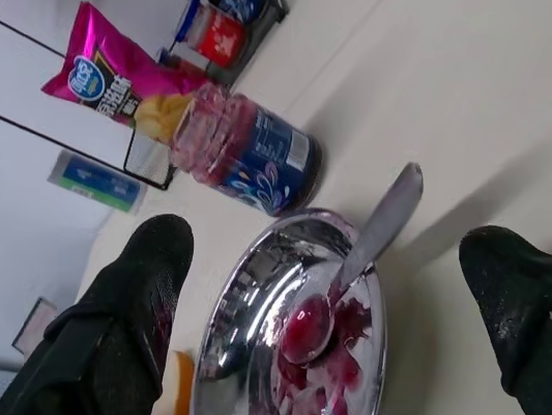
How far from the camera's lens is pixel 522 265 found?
76mm

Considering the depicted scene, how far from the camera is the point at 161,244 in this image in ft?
0.30

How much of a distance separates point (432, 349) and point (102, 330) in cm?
12.0

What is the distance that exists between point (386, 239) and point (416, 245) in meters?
0.03

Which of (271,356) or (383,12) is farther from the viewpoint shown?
(383,12)

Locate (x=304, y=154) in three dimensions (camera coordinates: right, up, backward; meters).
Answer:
(0.018, 0.033, -0.255)

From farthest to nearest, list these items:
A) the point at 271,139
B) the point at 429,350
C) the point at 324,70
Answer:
the point at 324,70 → the point at 271,139 → the point at 429,350

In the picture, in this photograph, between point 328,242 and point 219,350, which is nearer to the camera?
point 328,242

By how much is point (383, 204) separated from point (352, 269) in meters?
0.04

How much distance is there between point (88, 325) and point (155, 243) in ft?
0.09

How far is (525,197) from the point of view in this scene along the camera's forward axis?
14.2 cm

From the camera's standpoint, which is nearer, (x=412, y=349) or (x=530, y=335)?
(x=530, y=335)

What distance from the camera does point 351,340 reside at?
0.572 ft

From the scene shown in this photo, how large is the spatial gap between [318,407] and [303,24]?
13.77 inches

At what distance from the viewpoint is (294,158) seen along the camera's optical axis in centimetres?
25.0

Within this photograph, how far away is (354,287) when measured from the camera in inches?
7.20

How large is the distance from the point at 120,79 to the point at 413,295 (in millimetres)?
463

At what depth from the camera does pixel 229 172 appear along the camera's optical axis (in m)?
0.24

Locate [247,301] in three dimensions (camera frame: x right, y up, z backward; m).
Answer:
(-0.017, -0.057, -0.248)

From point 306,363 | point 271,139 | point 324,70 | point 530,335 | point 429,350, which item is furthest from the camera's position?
point 324,70

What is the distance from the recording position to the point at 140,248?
8.7 centimetres

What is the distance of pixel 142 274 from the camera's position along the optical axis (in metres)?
0.08

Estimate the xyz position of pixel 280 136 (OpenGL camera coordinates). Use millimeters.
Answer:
(3, 42, -246)
